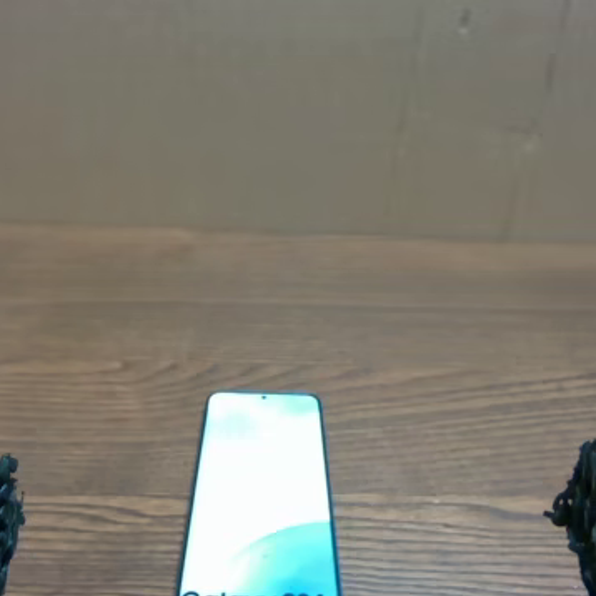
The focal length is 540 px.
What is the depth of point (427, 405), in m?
0.370
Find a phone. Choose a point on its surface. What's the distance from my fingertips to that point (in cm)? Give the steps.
Where the fingertips would meet: pixel (272, 491), depth ≈ 9.5 cm
Phone: pixel (260, 540), depth ≈ 26.4 cm
Forward = object depth - fingertip depth = 26.4 - 9.5 = 16.9 cm
Right of the fingertips ≈ -0.8 cm
Down from the fingertips ≈ 8.4 cm
Distance = √(forward² + right² + down²) = √(16.9² + (-0.8)² + 8.4²) = 18.9 cm
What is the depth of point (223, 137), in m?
0.562
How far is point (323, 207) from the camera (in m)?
0.605
